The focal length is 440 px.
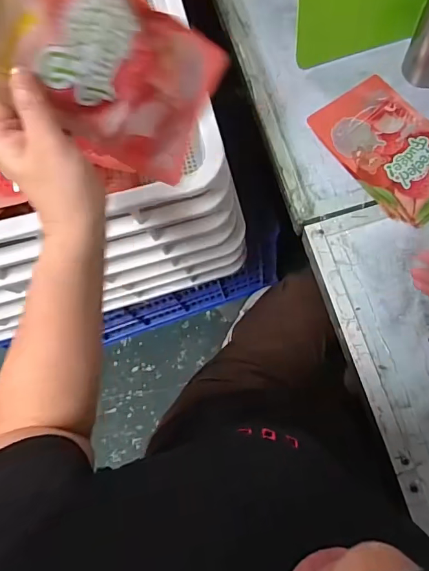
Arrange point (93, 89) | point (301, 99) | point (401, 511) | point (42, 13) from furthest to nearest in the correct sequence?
point (301, 99), point (401, 511), point (93, 89), point (42, 13)

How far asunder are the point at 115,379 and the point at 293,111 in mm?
885

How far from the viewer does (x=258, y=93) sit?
0.702m

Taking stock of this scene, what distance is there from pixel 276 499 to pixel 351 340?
229 mm

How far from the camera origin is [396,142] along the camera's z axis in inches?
25.74

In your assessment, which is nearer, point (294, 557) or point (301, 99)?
point (294, 557)

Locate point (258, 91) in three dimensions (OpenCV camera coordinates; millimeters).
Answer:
(74, -328, 702)

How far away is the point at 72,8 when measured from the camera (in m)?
0.339

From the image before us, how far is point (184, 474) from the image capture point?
0.628 metres

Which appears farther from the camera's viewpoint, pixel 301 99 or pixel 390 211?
pixel 301 99

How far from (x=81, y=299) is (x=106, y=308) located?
451 millimetres

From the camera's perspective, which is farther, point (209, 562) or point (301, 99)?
point (301, 99)

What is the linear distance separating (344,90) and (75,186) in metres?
0.524

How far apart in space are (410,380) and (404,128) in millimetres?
401

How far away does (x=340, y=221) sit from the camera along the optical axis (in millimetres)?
638

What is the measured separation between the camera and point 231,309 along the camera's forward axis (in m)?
1.294

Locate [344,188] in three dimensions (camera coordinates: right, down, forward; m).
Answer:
(0.204, -0.154, 0.649)

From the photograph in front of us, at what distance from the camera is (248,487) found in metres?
0.609

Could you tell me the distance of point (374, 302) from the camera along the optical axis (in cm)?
59.9

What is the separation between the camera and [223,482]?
24.32 inches

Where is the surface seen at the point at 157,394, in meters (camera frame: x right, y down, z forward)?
(-0.146, 0.291, 1.252)

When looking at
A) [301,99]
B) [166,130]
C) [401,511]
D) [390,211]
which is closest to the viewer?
[166,130]

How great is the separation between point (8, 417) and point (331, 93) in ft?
2.060
